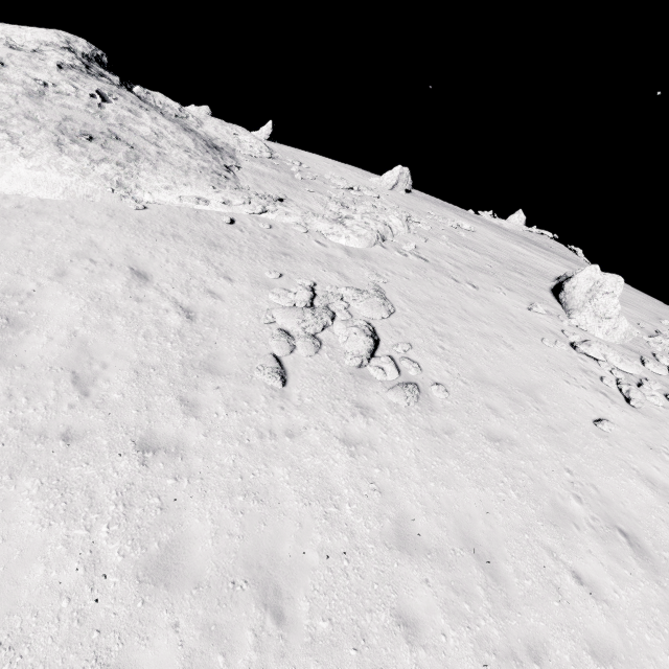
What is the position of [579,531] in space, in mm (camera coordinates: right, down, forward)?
(5685, 4570, 7758)

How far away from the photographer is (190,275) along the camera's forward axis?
11.0m

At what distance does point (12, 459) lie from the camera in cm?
577

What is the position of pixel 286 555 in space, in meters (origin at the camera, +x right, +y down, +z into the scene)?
(-0.83, 3.86, 5.84)

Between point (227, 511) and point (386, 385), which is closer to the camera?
point (227, 511)

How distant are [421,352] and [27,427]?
10050 mm

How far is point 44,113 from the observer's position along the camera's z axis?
13.6 m

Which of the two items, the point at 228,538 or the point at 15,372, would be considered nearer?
the point at 228,538

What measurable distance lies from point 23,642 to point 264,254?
11.7m

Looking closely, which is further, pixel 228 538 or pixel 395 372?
pixel 395 372

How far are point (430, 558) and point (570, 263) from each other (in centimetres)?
3206

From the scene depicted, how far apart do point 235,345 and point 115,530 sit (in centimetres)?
479

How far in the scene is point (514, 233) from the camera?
3641 centimetres

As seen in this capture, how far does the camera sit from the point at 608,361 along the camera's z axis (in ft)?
46.4

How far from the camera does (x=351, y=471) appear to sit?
7.31 metres

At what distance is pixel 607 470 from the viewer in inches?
370

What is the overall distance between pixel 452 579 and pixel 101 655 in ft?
18.5

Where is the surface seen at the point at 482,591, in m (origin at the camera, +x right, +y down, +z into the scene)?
(2.78, 4.82, 6.29)

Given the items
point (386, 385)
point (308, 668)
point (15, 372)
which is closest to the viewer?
point (308, 668)

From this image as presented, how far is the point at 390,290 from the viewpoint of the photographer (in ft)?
46.2

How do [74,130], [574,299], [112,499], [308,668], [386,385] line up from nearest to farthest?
[308,668] → [112,499] → [386,385] → [74,130] → [574,299]

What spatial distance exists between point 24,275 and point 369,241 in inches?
527

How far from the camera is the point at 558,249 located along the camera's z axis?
4644cm
